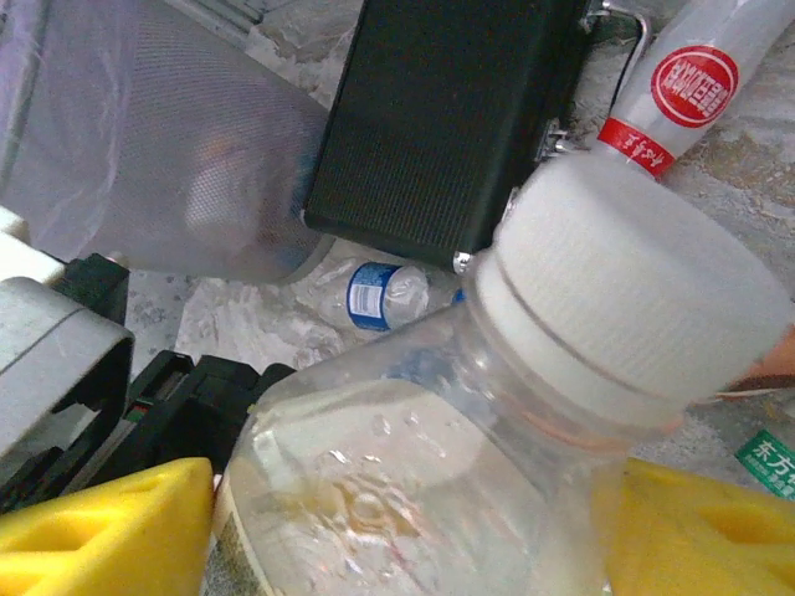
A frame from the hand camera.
Tell me: right or left, which way does the wide white cap at pixel 619,292 have to move to be centred across the width of the photo? Answer: Left.
Using the black case at pixel 454,87 as the baseline, is the wide white cap at pixel 619,292 closer to the camera or farther from it? Answer: Closer.
Does the gripper lie to the left of the black case at pixel 454,87? True or false? Answer: True.
In the image, does the black case at pixel 454,87 appear up or down from the wide white cap at pixel 619,292? Answer: Up.
